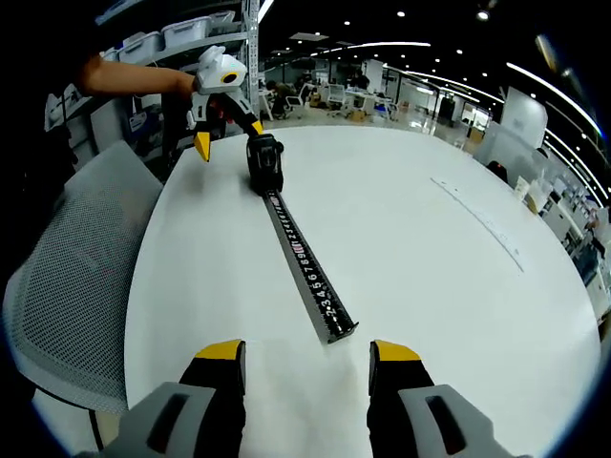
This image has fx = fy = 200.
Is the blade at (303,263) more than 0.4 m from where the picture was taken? Nope
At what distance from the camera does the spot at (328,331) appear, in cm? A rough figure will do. Depth: 15 cm.
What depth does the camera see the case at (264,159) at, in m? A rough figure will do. Somewhere near 0.27 m.
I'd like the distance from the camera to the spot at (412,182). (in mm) It's 360 mm away.
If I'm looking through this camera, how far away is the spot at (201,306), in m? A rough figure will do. It's about 0.17 m away.
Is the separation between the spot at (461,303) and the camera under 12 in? Yep
